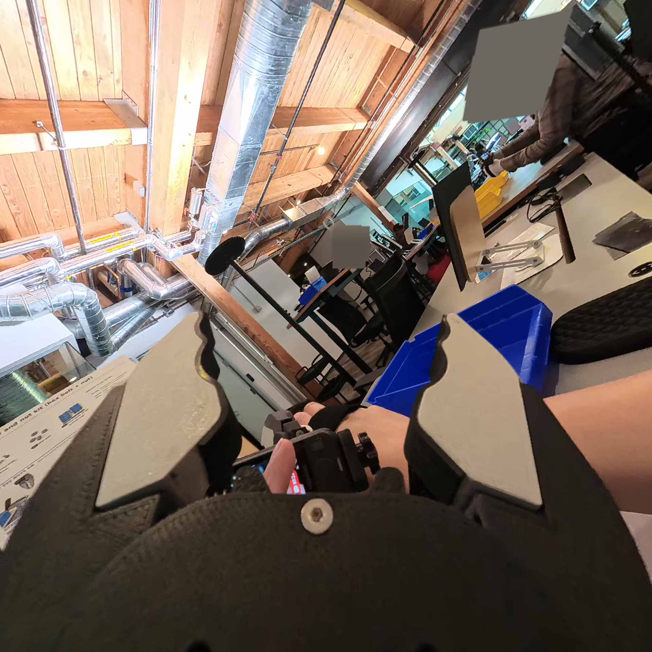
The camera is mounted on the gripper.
(1) distance from camera to point (465, 315)? Use feet.
Solution: 1.8
(2) How far does point (143, 152) lie from the point of view of this shot? Use feet.
Solution: 8.2
(3) Could you figure out which of point (291, 111) and point (382, 80) is farther away?
Solution: point (382, 80)
(4) Between point (213, 233) and point (368, 431), how far is it? Use feet.
Solution: 11.7
